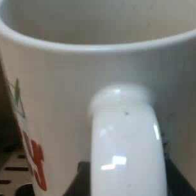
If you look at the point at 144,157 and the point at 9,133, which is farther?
the point at 9,133

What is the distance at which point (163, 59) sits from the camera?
11.6 cm

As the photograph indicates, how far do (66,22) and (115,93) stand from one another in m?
0.074

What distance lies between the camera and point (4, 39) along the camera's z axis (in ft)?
0.411

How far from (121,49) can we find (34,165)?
0.064 meters

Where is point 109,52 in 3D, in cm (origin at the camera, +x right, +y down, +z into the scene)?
(0.3, -1.3, 11.0)

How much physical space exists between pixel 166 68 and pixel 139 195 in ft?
0.158

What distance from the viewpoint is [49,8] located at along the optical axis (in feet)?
0.558

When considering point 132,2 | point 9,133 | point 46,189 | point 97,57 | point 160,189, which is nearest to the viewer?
point 160,189

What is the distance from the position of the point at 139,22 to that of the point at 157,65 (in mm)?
68

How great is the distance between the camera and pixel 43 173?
0.481ft

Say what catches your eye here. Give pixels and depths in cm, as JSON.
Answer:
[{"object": "mug", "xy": [116, 60], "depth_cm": 11.1}]

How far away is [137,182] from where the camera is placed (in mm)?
83

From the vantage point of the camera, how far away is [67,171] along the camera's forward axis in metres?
0.137

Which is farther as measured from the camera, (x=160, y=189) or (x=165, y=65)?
(x=165, y=65)

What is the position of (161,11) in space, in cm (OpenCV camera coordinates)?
(2.8, -3.9, 17.4)

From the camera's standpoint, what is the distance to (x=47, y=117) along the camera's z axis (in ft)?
0.421

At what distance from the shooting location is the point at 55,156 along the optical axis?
13.7cm
